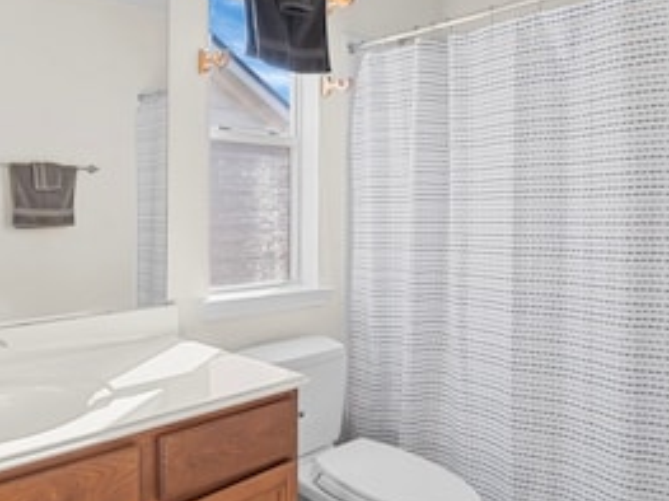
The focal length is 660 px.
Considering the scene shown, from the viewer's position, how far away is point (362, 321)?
280cm

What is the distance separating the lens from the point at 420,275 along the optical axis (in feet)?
8.75

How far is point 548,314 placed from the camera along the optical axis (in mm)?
2399

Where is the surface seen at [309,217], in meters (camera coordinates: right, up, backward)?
(-0.13, 0.14, -2.70)

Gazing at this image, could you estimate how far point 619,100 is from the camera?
7.16 ft

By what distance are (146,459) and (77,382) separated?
30 centimetres

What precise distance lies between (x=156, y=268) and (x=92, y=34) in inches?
28.7

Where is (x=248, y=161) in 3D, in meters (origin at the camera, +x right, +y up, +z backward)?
(-0.34, 0.35, -2.50)

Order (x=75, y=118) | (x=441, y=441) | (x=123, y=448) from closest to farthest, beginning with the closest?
(x=123, y=448) → (x=75, y=118) → (x=441, y=441)

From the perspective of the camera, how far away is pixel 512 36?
7.77 feet

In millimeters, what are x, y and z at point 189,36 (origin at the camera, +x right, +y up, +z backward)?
(-468, 690, -2017)

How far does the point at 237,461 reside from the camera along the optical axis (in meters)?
1.57

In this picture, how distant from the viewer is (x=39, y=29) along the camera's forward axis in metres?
1.62

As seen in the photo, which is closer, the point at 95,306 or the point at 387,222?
the point at 95,306

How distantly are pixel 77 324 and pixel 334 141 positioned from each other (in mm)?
1370

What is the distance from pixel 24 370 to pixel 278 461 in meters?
0.67

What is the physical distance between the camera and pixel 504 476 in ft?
8.26

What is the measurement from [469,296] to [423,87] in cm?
78

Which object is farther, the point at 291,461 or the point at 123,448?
the point at 291,461

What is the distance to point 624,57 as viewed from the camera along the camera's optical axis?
7.10 feet

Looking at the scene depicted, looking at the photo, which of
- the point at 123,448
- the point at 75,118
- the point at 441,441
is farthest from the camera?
the point at 441,441

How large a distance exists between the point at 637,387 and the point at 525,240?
524 mm

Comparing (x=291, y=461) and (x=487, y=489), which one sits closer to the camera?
(x=291, y=461)
